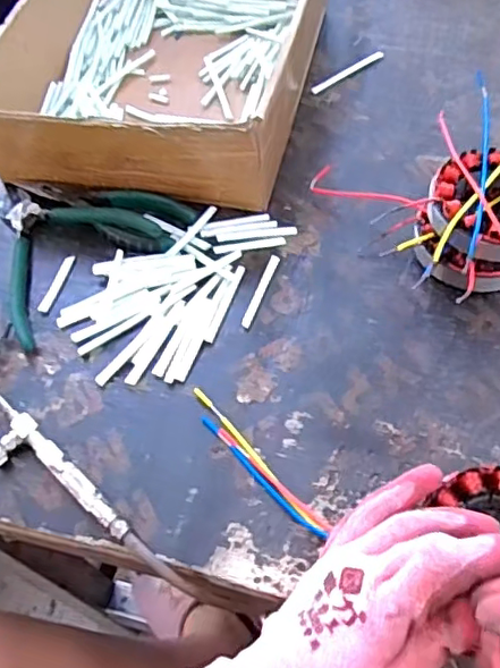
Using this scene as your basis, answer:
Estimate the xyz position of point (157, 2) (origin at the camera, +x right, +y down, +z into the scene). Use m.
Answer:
(-0.097, -0.345, 0.652)

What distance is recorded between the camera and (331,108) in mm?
573

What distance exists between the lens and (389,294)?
460mm

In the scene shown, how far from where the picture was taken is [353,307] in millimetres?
456

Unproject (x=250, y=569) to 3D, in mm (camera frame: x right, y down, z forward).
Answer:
(1, 129, 370)

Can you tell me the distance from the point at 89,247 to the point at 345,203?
203mm

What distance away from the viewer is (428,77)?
58.9 cm

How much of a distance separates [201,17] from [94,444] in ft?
1.49

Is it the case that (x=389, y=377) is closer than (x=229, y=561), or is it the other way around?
(x=229, y=561)

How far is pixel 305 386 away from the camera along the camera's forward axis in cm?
42.8

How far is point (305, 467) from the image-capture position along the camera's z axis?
0.40 m

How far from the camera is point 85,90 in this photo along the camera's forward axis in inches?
22.87

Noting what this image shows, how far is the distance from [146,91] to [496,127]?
320 millimetres

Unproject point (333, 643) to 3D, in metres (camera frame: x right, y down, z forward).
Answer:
(0.037, 0.135, 0.297)

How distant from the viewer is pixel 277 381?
43.1cm

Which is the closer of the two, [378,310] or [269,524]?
[269,524]

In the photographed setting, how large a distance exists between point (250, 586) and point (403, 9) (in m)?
0.58

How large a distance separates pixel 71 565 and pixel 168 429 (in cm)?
30.8

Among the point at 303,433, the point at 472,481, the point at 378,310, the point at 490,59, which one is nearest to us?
the point at 472,481

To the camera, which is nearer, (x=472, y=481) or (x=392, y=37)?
(x=472, y=481)

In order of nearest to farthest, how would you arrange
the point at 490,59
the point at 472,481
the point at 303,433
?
the point at 472,481 < the point at 303,433 < the point at 490,59

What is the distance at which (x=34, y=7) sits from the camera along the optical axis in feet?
1.79

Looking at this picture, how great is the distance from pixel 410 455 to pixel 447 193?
174 mm
